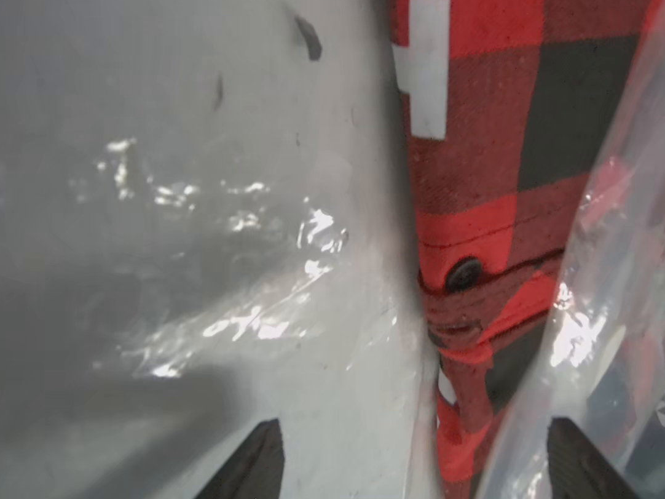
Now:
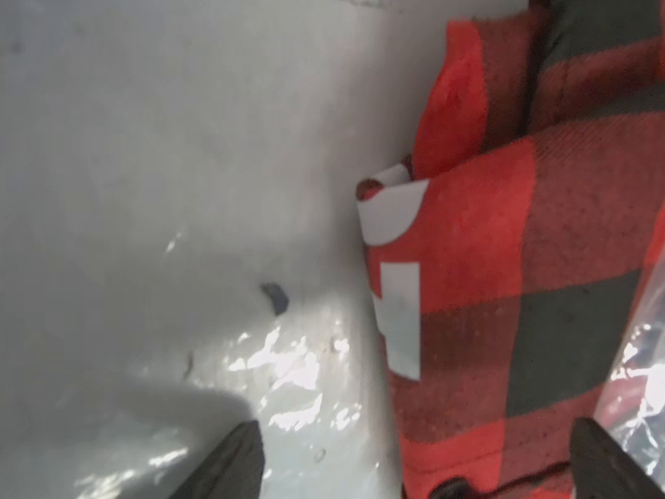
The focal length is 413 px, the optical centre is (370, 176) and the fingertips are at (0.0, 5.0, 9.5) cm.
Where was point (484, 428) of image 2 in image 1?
[499, 200]
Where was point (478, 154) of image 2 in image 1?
out of view
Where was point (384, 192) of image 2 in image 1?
out of view
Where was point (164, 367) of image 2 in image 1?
[195, 91]
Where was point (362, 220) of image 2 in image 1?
out of view
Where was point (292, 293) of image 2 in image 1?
[323, 38]
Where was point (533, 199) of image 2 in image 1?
out of view
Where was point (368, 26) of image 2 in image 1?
out of view
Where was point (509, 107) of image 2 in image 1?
out of view
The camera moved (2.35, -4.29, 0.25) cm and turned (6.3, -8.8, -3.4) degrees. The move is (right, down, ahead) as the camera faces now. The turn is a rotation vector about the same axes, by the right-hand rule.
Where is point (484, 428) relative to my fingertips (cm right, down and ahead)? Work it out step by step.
Match in image 1: (499, 200)
Lens distortion: small, but non-square pixels can throw off triangulation
Depth by eye ≈ 10.6 cm
Right of the camera ≈ 2.9 cm
Down from the camera ≈ 6.1 cm
From the fingertips = (right, down, depth) - fingertips = (2.9, 6.1, 10.6) - (0.0, 5.0, 9.5) = (2.9, 1.1, 1.1) cm
Between the fingers? maybe
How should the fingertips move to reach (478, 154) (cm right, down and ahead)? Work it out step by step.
Match in image 1: out of view, so can't triangulate
Depth by eye ≈ 9.3 cm
Right of the camera = (x - centre x) × depth / focal length = (478 - 370) × 9.3 / 413 = 2.4 cm
Down from the camera = (y - centre y) × depth / focal length = (154 - 176) × 9.3 / 413 = -0.5 cm
From the fingertips = (right, down, depth) - fingertips = (2.4, -0.5, 9.3) - (0.0, 5.0, 9.5) = (2.4, -5.5, -0.2) cm
Between the fingers? no
